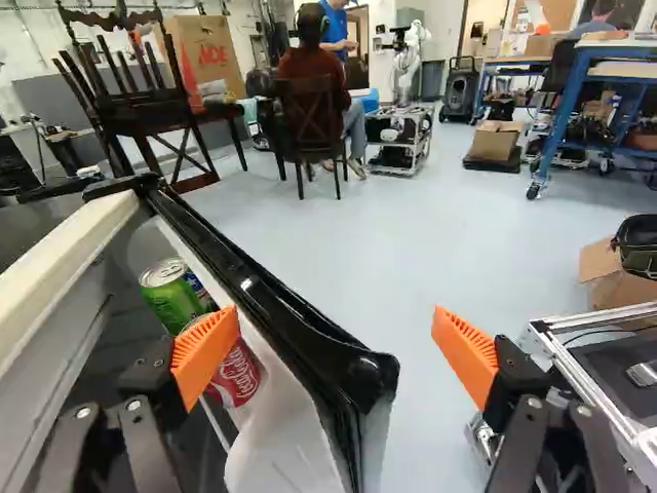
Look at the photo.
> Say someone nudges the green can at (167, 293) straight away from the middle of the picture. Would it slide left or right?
left
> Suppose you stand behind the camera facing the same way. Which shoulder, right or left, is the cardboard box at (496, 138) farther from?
left
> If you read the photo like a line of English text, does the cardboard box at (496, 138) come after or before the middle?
after
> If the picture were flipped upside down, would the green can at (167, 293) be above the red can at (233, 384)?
no
